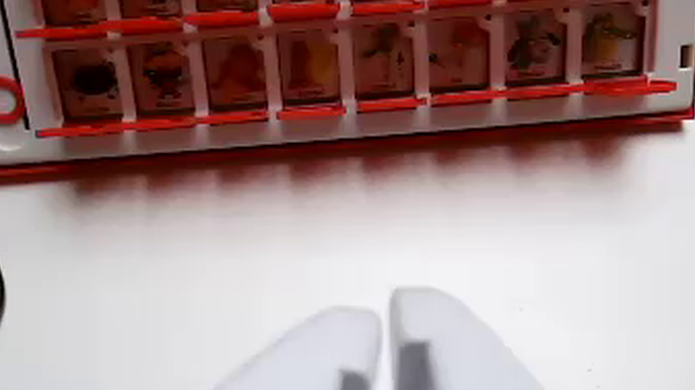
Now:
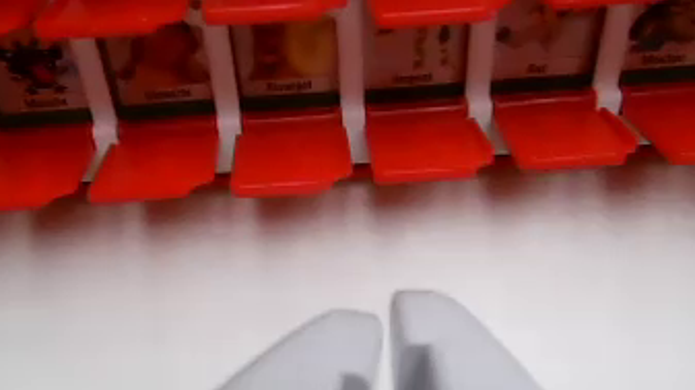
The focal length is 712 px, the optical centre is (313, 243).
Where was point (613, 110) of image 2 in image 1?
[504, 99]
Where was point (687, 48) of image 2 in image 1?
[544, 67]
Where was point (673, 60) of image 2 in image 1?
[537, 75]
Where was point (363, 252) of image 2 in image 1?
[359, 196]
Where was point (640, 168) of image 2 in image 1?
[533, 147]
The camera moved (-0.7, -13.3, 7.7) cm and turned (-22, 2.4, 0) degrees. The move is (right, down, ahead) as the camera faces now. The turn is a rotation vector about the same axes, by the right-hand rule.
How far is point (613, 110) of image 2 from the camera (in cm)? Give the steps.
Same point in image 1: (504, 99)
Lens distortion: small
Without the rotation = (504, 99) rotated by (22, -2.4, 0) degrees = (502, -223)
Shift in y = -223 − 110 = -333 px
Pixels from centre = -223 − 243 = -466 px
Depth = (focal length × move down − pixels from centre × move ahead) ÷ shift = (712 × (-13.3) − (-466) × 7.7) ÷ (-333) = (-9469.6 − (-3588.2)) ÷ (-333) = -5881.4 ÷ (-333) = 17.7 cm
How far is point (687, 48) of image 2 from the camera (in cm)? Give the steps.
Same point in image 1: (544, 67)
Lens distortion: small
Without the rotation = (544, 67) rotated by (22, -2.4, 0) degrees = (553, -267)
Shift in y = -267 − 48 = -315 px
Pixels from centre = -267 − 243 = -510 px
Depth = (focal length × move down − pixels from centre × move ahead) ÷ shift = (712 × (-13.3) − (-510) × 7.7) ÷ (-315) = (-9469.6 − (-3927)) ÷ (-315) = -5542.6 ÷ (-315) = 17.6 cm
